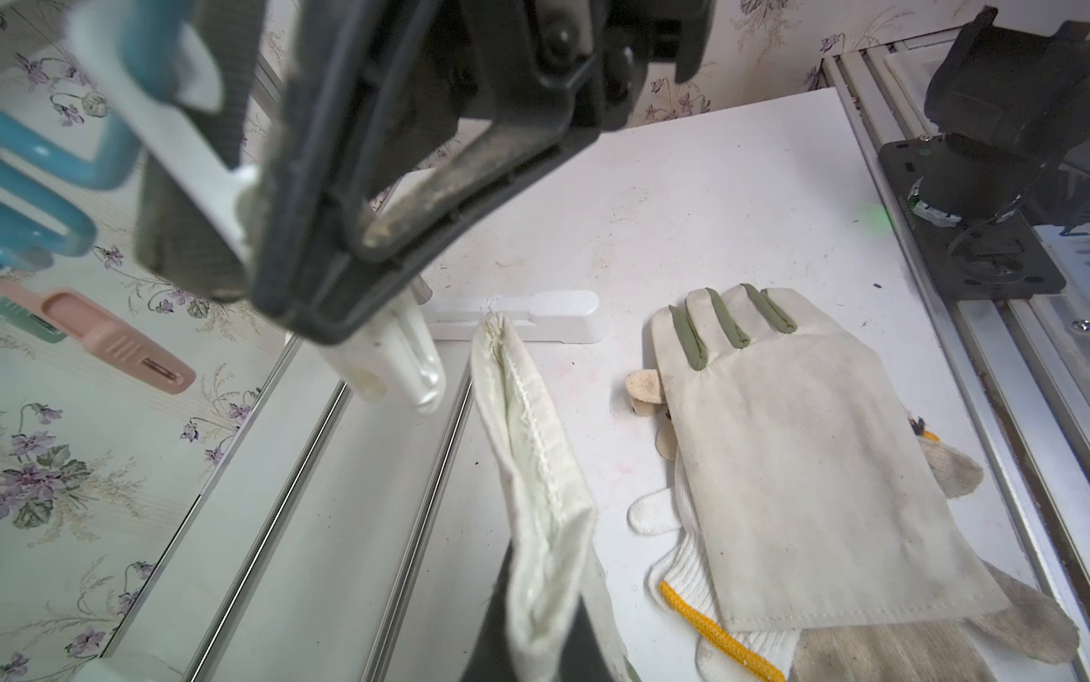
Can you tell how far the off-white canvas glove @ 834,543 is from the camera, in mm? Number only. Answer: 223
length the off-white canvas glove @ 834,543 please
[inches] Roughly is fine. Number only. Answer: 9
